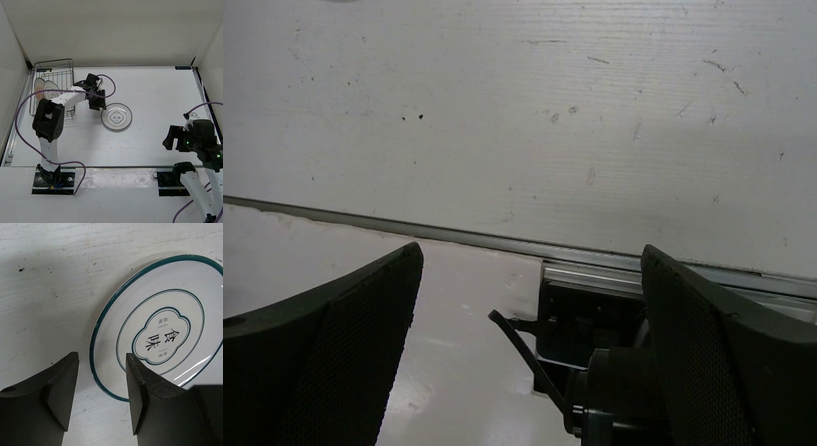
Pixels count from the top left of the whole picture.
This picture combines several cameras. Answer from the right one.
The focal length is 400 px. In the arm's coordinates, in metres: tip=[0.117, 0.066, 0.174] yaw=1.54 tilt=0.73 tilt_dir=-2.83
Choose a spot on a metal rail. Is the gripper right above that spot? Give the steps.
Metal rail: pixel (374, 220)
Going straight down, the gripper lands at: (601, 188)
Gap right in the image ≈ -0.212 m
Gap up in the image ≈ -0.042 m
Image right, in the arm's axes = (cos(yaw), sin(yaw)) = (cos(1.54), sin(1.54)) = (0.031, 1.000)
Image up, in the arm's axes = (-sin(yaw), cos(yaw)) = (-1.000, 0.031)
Move = gap right × image right + gap up × image up = -0.212 × (0.031, 1.000) + (-0.042) × (-1.000, 0.031) = (0.035, -0.213) m
New position = tip + move = (0.117, 0.066) + (0.035, -0.213) = (0.152, -0.147) m
Length of the move = √(0.035² + (-0.213)²) = 0.216 m
Lined up (within 0.02 m)? 0.216 ≥ 0.02, so no
